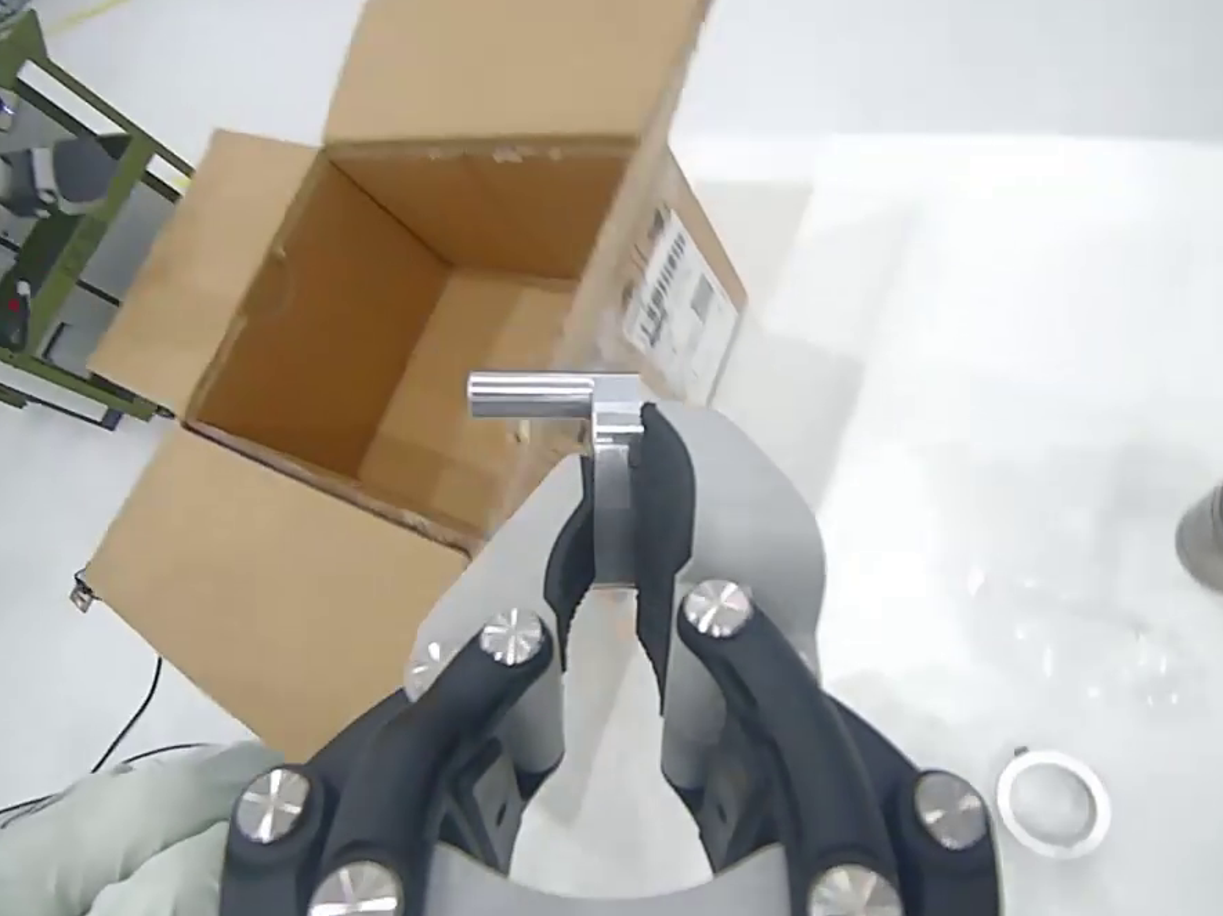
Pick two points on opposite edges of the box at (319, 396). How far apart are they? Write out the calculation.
Actual size ≈ 47.7 cm
Edges: (104, 599), (691, 50)
Size in pixels = √((691 − 104)² + (599 − 50)²) = 804 px
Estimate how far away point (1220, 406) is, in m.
0.33
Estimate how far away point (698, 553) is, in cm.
9.9
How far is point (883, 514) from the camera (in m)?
0.39
